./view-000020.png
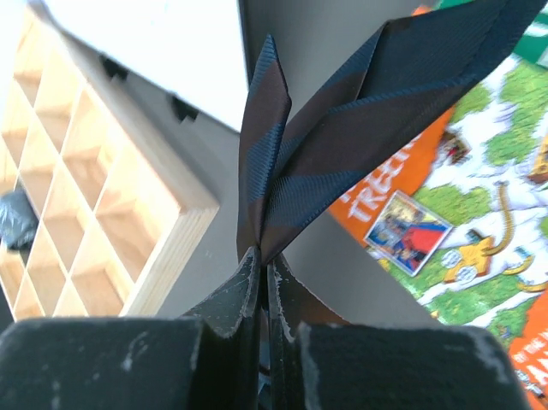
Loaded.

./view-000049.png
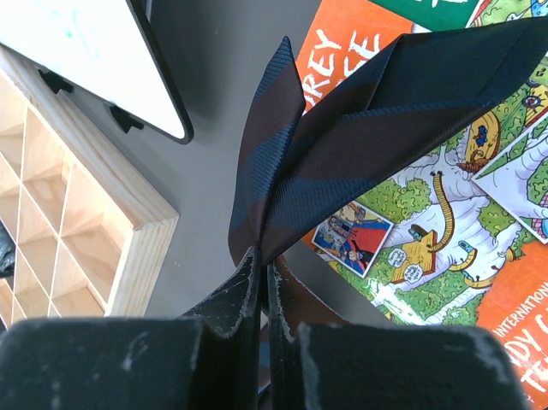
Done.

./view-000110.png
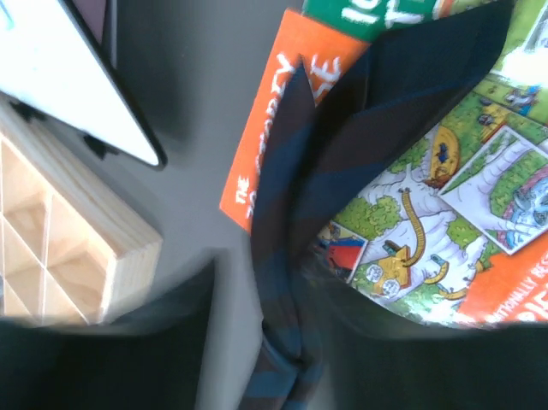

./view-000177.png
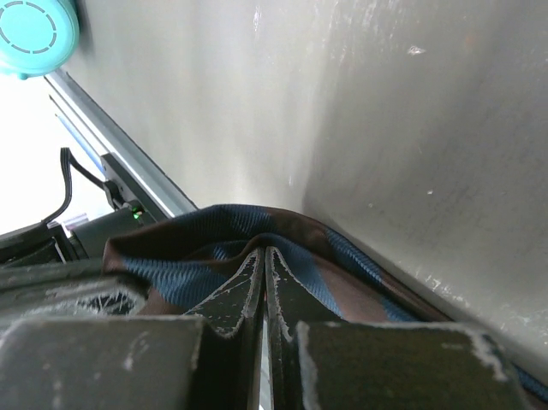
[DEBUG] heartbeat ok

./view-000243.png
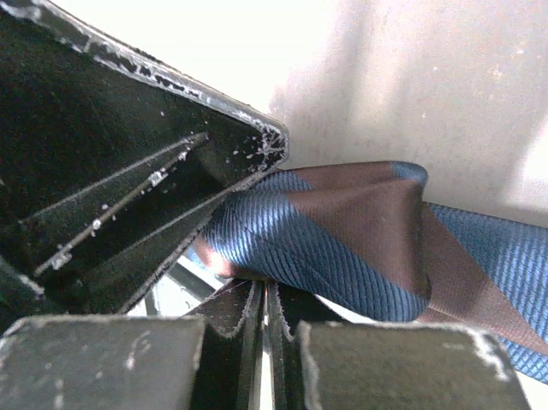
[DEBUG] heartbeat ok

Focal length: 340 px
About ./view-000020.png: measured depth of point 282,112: 11.5 centimeters
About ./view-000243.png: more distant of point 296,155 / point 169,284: point 169,284
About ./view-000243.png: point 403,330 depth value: 3.3 centimeters
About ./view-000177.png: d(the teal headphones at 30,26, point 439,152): 27.6 centimeters
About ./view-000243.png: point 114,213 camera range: 7.2 centimeters
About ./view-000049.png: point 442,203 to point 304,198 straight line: 8.1 centimeters
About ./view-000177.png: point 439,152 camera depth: 9.3 centimeters
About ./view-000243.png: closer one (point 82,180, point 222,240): point 82,180
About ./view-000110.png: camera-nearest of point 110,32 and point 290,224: point 290,224
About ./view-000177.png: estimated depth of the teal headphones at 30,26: 22.9 centimeters
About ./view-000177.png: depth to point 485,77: 7.8 centimeters
